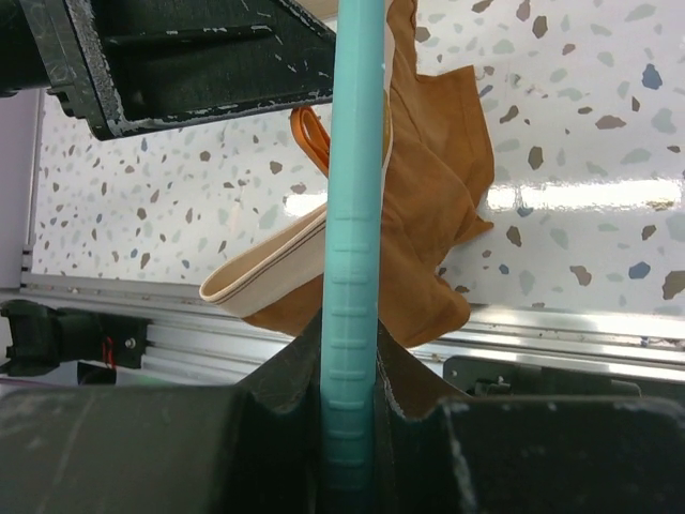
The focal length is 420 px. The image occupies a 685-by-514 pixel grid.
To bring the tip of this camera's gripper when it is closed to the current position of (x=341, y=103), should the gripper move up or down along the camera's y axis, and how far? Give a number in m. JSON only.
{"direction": "up", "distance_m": 0.050}

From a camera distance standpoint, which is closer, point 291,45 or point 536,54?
point 291,45

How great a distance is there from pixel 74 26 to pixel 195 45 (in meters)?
0.031

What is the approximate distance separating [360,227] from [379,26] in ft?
0.144

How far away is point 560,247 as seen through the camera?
359 millimetres

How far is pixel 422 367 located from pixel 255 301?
0.341 feet

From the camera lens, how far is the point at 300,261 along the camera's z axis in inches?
6.94

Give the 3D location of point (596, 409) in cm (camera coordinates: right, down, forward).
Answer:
(2.0, 1.2, 3.3)

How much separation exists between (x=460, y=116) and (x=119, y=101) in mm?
329

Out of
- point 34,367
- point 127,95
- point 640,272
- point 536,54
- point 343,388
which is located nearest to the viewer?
point 343,388

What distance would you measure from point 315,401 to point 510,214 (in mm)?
352

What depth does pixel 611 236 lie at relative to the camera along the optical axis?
342 millimetres

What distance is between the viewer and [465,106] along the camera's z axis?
0.386 meters

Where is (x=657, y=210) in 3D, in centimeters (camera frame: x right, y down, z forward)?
(24.3, -4.2, 33.0)

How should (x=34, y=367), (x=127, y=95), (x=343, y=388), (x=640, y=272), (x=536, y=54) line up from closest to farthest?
(x=343, y=388)
(x=127, y=95)
(x=640, y=272)
(x=536, y=54)
(x=34, y=367)

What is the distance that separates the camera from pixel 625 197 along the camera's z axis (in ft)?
1.114

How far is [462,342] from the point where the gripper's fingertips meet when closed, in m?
0.269

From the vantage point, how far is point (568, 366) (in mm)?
351

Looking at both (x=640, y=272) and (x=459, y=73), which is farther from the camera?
(x=459, y=73)

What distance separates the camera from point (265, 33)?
0.129 m

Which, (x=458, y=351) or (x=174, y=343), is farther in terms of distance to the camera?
(x=174, y=343)

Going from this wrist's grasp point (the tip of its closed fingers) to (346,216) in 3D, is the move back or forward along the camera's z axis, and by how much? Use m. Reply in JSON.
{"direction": "back", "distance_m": 0.069}

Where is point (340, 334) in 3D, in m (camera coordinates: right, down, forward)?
(-0.002, 0.014, 0.080)

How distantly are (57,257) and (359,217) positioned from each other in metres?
0.768

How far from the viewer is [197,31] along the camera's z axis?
0.402 ft

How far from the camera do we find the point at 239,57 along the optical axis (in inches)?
5.11

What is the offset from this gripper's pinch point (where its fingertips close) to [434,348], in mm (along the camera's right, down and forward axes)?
(81, 63, 252)
